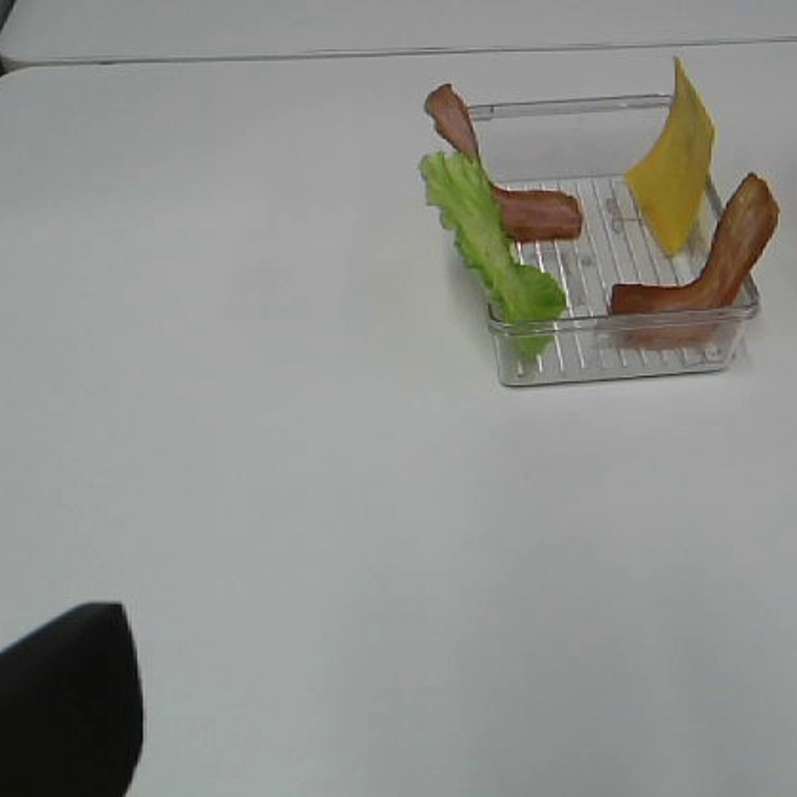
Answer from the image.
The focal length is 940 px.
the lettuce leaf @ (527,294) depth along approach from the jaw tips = 38.3 centimeters
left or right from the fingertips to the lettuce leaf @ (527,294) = right
